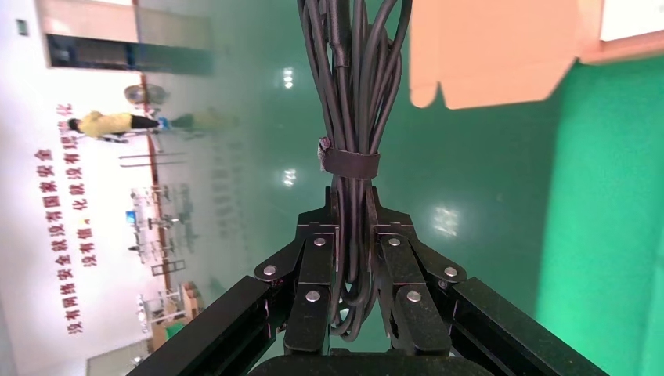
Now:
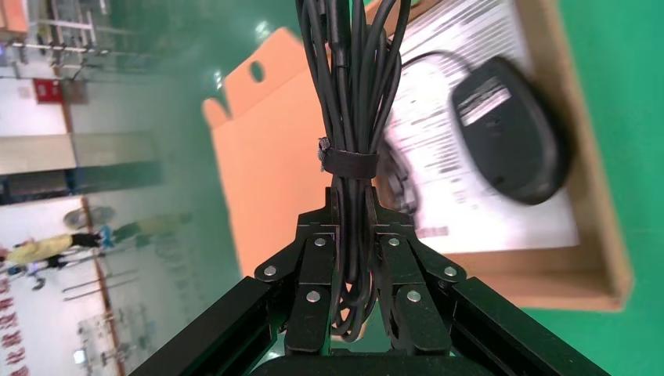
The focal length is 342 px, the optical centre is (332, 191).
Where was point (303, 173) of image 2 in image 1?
out of view
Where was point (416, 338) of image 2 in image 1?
on the gripper
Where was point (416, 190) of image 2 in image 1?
out of view
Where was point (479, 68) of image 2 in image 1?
out of view
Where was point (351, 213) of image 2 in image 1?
moved
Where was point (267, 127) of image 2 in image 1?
out of view
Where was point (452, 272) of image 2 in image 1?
on the gripper
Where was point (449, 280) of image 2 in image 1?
on the gripper
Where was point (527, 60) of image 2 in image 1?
out of view
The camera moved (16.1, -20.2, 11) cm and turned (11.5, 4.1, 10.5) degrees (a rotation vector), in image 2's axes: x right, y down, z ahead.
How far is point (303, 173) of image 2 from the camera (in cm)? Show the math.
In image 1: out of view, so can't triangulate
Depth ≈ 39.1 cm
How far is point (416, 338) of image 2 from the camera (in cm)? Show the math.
In image 1: it moves with the camera, so can't triangulate
Depth ≈ 8.2 cm
